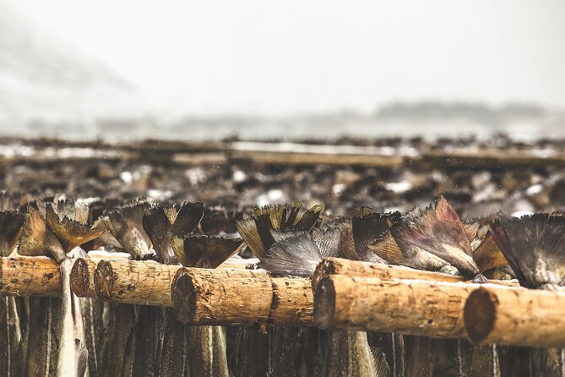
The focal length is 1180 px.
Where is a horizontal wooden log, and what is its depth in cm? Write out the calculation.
Location: (386, 271)
Opposite edges: (317, 266), (516, 281)
Span in pixels = √((516 - 317)² + (281 - 266)²) = 200 px
Real span ≈ 42.0 cm
Depth = focal length · real span / span in pixels = 1180 · 42.0 / 200 = 247.8 cm
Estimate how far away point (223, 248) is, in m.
2.85
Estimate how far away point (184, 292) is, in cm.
253.5
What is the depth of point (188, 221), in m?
3.06
